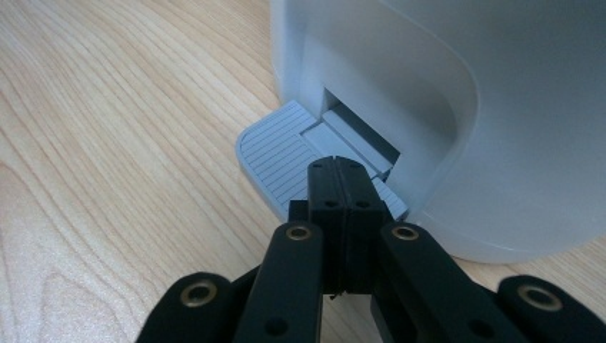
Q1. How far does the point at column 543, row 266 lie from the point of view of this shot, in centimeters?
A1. 11.9 cm

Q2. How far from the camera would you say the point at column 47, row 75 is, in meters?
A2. 0.158 m

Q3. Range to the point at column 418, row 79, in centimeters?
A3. 8.0 cm

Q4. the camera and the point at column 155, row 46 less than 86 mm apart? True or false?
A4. false

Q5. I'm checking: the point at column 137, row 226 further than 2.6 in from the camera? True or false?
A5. true

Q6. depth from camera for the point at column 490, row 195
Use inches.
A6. 3.2 in

